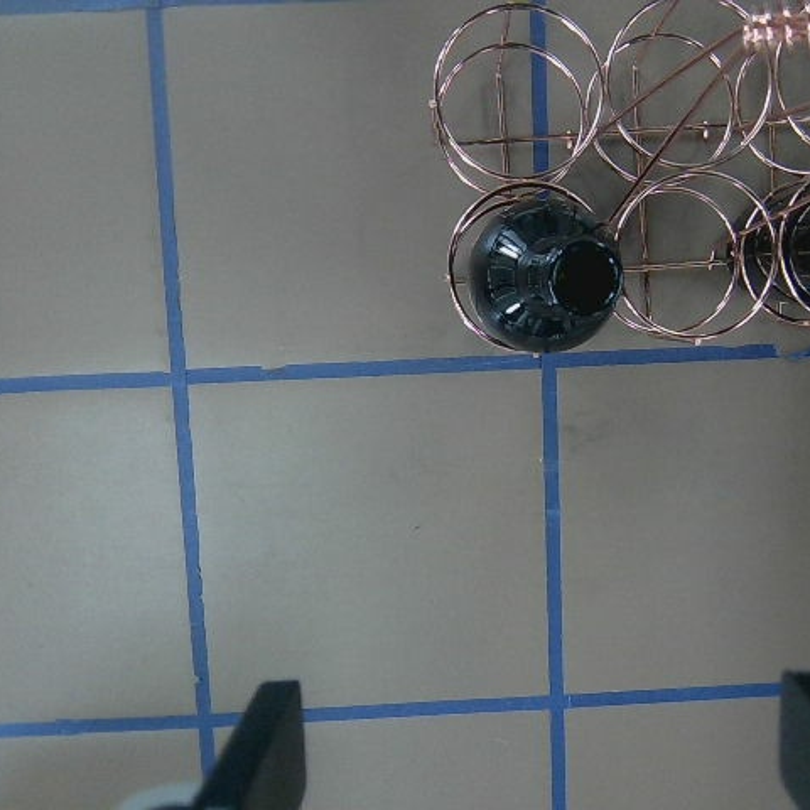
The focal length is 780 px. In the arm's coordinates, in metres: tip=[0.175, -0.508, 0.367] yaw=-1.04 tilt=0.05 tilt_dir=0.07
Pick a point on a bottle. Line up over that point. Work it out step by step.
Bottle: pixel (547, 270)
Spot straight below the gripper: (486, 464)
Gap right in the image ≈ 0.015 m
Gap up in the image ≈ 0.099 m
Image right, in the arm's axes = (cos(yaw), sin(yaw)) = (cos(-1.04), sin(-1.04)) = (0.506, -0.862)
Image up, in the arm's axes = (-sin(yaw), cos(yaw)) = (0.862, 0.506)
Move = gap right · image right + gap up · image up = 0.015 · (0.506, -0.862) + 0.099 · (0.862, 0.506) = (0.093, 0.037) m
Target = tip + move = (0.175, -0.508) + (0.093, 0.037) = (0.268, -0.471) m
Length of the move = √(0.093² + 0.037²) = 0.100 m
Already lined up (within 0.02 m)? 0.100 ≥ 0.02, so no
